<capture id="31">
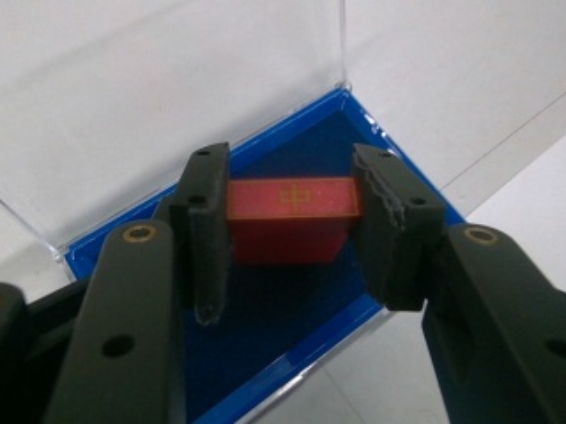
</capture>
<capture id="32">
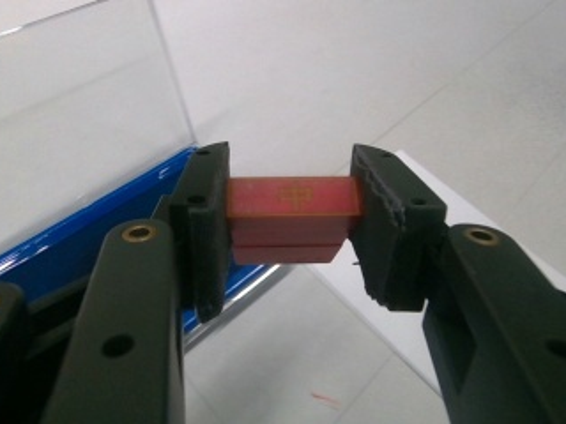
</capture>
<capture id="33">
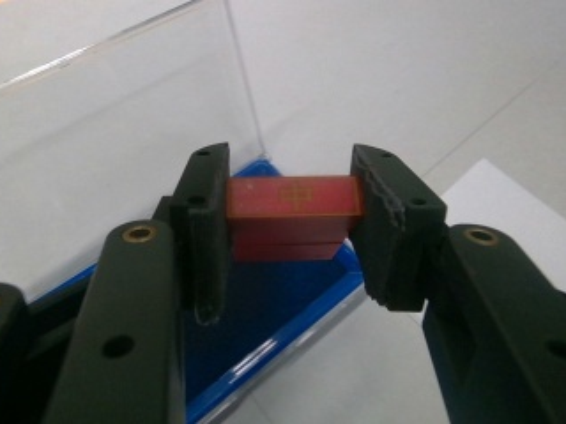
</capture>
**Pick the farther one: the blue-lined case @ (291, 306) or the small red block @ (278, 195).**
The blue-lined case.

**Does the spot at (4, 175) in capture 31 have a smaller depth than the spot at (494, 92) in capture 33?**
Yep.

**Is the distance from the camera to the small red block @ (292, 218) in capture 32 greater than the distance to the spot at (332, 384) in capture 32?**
Nope.

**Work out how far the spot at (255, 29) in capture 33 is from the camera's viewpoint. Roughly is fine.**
28 cm.

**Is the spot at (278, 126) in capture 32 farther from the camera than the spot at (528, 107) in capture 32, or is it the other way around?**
The spot at (528, 107) in capture 32.

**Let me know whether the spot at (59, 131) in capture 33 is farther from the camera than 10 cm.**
Yep.

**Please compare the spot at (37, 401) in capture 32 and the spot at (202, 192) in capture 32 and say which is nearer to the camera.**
The spot at (37, 401) in capture 32.

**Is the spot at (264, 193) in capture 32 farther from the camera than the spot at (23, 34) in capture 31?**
Nope.

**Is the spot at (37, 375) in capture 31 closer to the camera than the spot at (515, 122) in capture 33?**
Yep.

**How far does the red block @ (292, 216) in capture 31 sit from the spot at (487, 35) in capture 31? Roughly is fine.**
18 cm.

